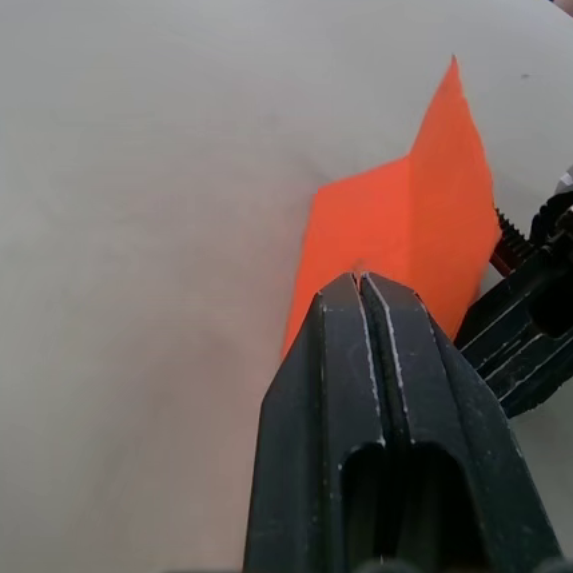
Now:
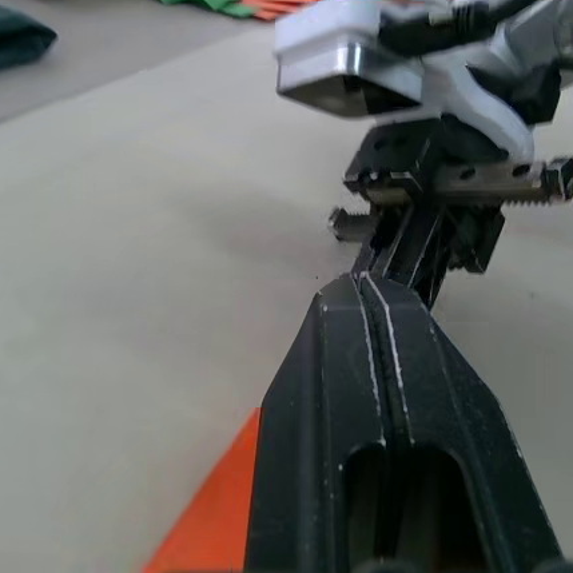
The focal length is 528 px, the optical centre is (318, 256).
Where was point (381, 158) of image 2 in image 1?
moved
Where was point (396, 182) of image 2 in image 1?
moved
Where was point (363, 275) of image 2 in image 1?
on the gripper
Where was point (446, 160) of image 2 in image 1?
moved
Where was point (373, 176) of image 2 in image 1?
moved
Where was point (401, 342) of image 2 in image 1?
on the gripper
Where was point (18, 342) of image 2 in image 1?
out of view
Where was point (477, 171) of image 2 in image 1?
moved
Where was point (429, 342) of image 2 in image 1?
on the gripper
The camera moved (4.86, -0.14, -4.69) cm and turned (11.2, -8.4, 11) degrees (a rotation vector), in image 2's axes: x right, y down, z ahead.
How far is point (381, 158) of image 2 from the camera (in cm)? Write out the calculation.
Match in image 1: it moved, so can't triangulate
Depth: about 21.2 cm
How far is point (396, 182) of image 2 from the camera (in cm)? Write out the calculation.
Match in image 1: it moved, so can't triangulate
Depth: about 20.3 cm
